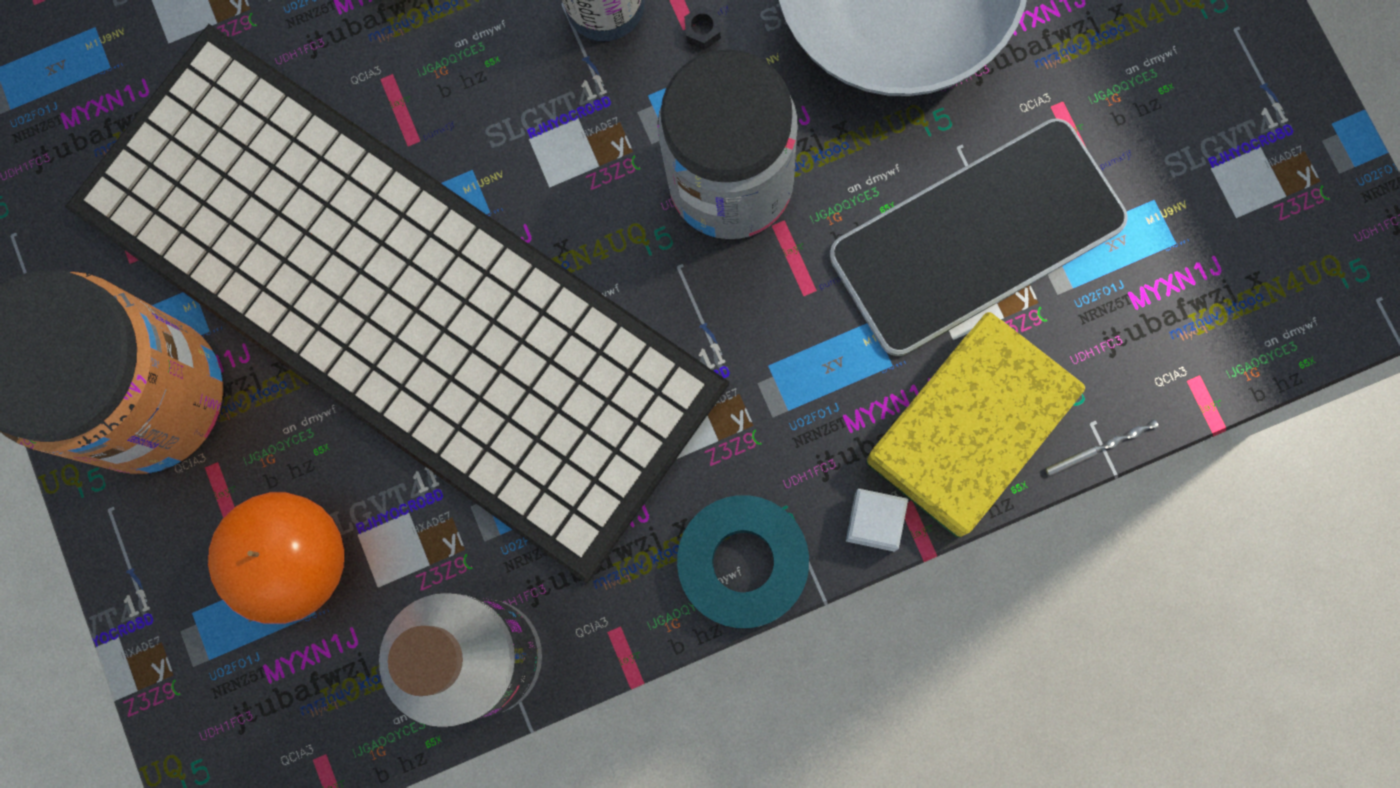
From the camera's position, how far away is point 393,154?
2.655ft

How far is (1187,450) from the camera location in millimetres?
1473

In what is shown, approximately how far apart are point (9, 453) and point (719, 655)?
2.502 feet

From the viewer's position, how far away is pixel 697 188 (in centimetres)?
72.3

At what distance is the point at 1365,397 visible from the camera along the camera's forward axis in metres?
1.474

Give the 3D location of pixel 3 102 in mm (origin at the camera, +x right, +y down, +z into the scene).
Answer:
(-397, -166, 839)

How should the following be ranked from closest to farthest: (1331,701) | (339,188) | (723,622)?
(723,622), (339,188), (1331,701)

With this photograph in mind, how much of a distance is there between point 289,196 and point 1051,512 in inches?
35.64

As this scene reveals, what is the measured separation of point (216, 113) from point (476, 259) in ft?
0.556

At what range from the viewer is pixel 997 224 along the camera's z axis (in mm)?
794

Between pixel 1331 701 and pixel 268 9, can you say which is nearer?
pixel 268 9

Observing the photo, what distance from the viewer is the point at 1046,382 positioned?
2.473ft

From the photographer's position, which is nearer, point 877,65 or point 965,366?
point 965,366

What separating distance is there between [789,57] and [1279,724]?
3.081 ft

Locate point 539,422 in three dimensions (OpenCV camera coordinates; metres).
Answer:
(-0.085, 0.015, 0.778)

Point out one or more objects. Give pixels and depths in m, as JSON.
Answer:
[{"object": "nut", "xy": [698, 17], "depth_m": 0.824}, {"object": "keyboard", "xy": [400, 301], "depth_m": 0.795}]

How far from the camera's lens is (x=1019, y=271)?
2.590ft

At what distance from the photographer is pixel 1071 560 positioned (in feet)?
4.789
